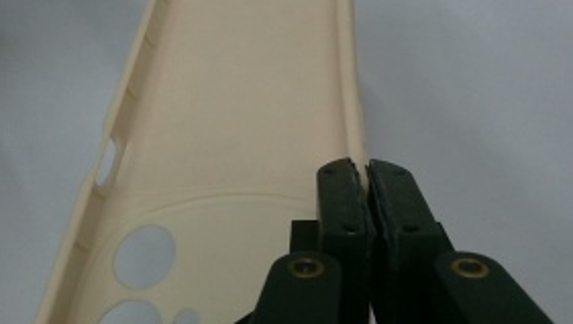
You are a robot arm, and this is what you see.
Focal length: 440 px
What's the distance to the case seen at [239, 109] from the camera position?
5.6 inches.

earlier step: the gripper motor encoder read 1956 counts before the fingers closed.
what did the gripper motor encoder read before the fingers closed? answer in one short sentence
it read 1956 counts.

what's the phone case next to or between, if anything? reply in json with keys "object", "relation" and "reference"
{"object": "phone case", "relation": "between", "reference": "gripper fingers"}

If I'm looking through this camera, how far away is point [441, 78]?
8.1 inches.

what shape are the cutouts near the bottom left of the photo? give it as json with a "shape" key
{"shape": "round"}

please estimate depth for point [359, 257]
2.8 inches.

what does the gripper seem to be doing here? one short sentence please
it seems to be gripping the side edge of a phone case.

